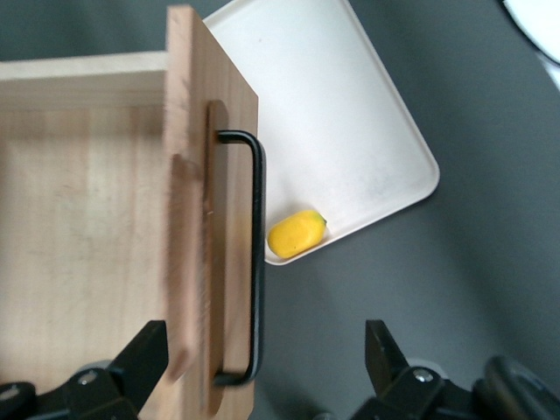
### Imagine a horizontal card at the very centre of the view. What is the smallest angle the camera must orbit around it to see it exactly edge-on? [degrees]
76 degrees.

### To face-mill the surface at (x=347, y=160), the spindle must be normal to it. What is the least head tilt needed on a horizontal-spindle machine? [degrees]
90 degrees.

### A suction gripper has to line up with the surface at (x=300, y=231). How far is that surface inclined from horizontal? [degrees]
11 degrees.

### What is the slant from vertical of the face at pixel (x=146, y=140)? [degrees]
85 degrees.

